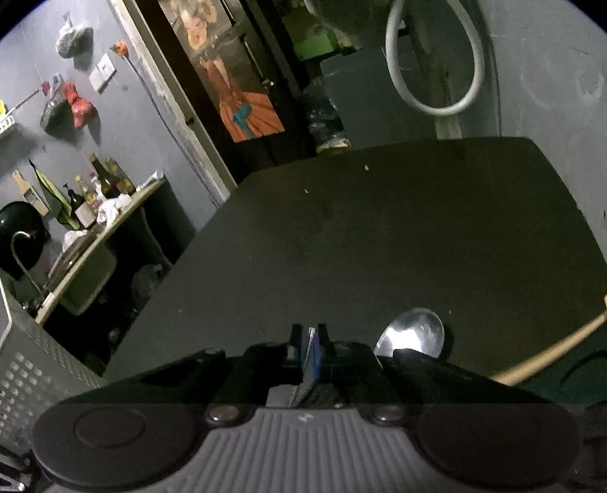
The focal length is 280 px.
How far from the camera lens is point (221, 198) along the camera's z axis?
95.5cm

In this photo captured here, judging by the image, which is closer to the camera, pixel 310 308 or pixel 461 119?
pixel 310 308

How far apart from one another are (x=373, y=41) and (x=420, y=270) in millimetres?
456

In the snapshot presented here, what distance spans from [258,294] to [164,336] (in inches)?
4.64

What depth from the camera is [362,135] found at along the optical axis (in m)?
0.989

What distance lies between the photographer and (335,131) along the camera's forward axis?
150.7 cm

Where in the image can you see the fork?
(310, 341)

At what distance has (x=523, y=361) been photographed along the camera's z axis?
4.69 inches

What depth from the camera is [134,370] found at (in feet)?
0.797

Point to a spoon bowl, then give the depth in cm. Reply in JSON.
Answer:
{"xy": [414, 334], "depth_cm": 15.2}

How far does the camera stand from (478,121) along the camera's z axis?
18.34 inches

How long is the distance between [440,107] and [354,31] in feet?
0.849

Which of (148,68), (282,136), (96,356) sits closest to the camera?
(148,68)

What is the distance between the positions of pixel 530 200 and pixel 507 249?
0.074 m

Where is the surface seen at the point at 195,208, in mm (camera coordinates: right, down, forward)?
(-435, -214, 1029)

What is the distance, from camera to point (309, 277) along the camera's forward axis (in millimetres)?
244

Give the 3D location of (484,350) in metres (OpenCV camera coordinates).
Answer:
(0.105, 0.052, 0.137)

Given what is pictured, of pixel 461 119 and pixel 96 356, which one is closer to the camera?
pixel 461 119

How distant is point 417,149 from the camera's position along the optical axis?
0.336 meters

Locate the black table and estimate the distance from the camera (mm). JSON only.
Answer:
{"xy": [379, 235], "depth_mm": 245}
